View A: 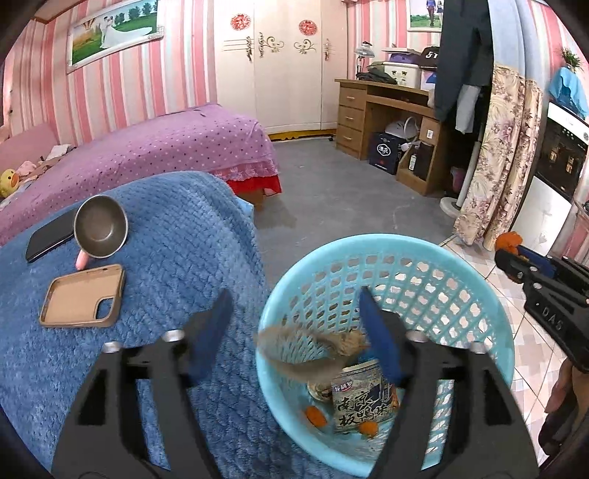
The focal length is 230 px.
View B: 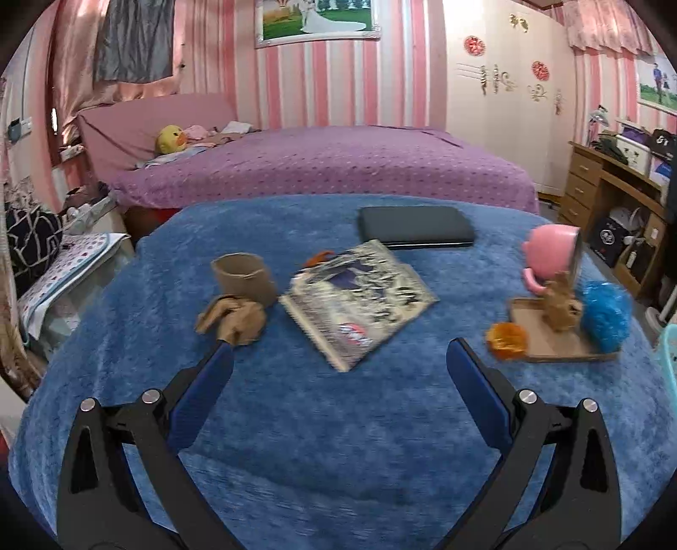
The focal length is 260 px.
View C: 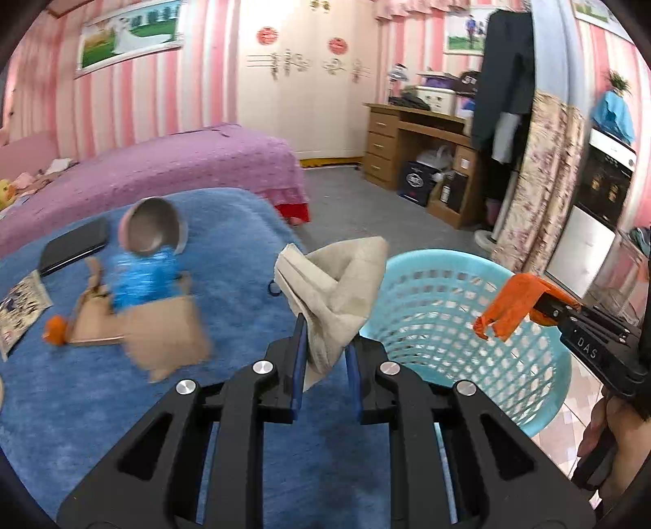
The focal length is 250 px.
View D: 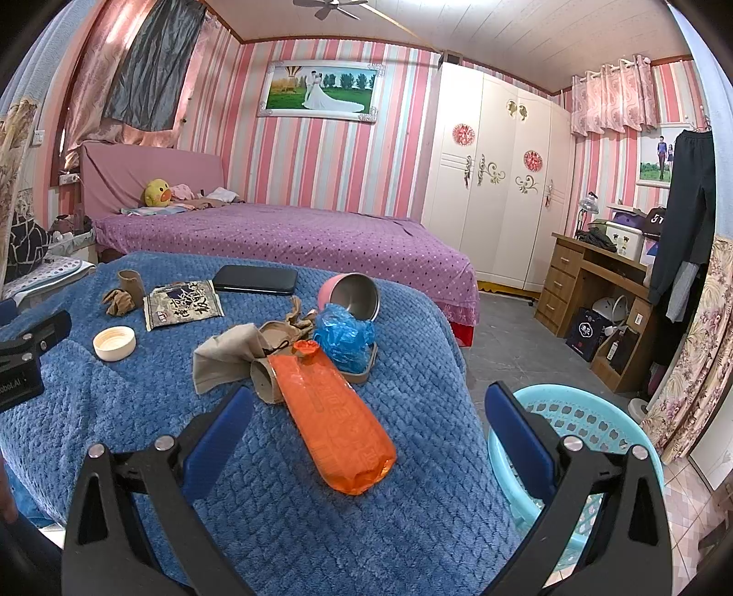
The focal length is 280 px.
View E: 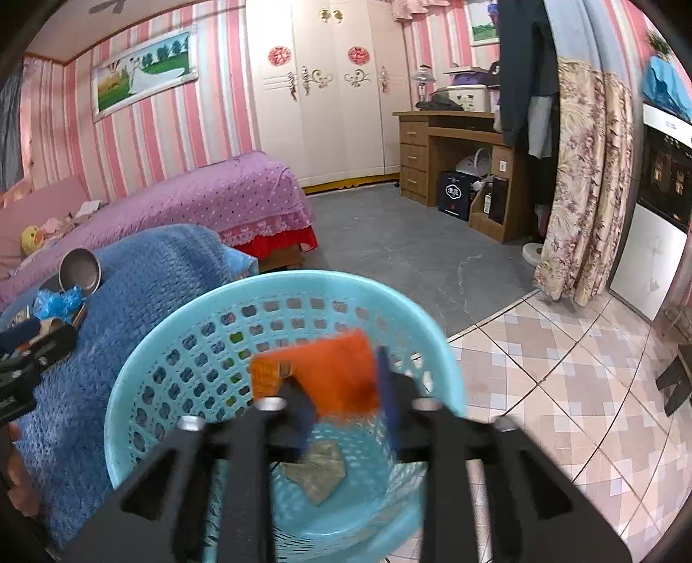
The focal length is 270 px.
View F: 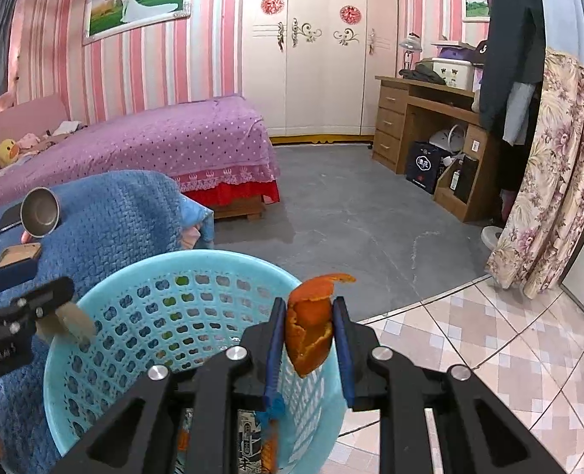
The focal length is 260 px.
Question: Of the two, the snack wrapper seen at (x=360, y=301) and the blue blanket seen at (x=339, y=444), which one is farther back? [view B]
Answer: It's the snack wrapper.

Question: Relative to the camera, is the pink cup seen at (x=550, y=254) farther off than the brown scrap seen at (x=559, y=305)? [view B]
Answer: yes

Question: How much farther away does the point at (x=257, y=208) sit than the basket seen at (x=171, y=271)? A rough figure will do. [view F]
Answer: That's about 0.96 meters.

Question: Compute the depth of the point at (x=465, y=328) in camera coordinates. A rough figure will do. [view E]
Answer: Depth: 0.84 meters.

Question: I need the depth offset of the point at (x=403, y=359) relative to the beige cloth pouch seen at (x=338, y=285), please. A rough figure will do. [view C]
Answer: It's 0.28 meters farther away.

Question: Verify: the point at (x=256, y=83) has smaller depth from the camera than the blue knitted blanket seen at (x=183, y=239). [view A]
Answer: no

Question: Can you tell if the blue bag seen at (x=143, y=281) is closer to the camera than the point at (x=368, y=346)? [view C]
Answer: no

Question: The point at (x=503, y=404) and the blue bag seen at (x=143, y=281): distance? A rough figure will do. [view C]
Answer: Estimated: 0.43 meters.

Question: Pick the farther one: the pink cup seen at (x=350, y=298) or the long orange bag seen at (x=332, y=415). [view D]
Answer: The pink cup is deeper.

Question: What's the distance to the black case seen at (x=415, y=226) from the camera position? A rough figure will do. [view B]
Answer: I'd estimate 0.32 meters.

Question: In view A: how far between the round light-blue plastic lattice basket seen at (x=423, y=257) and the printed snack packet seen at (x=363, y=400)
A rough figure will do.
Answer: Somewhere around 0.21 meters.

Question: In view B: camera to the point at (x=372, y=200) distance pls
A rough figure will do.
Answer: The camera is 0.40 meters from the point at (x=372, y=200).

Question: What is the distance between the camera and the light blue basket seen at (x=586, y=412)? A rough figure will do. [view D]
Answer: Around 0.28 meters.

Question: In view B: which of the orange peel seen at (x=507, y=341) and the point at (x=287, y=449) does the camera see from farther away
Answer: I think the orange peel seen at (x=507, y=341).

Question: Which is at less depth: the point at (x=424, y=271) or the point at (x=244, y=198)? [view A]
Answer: I'd say the point at (x=424, y=271).

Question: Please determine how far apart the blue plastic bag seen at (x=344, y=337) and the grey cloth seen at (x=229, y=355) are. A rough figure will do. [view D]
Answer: 0.11 meters

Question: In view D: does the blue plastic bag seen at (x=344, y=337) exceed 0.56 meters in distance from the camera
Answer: no

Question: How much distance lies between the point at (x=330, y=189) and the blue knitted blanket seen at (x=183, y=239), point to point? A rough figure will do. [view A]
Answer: ~1.30 meters

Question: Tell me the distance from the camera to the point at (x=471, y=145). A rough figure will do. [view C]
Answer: The camera is 1.15 meters from the point at (x=471, y=145).

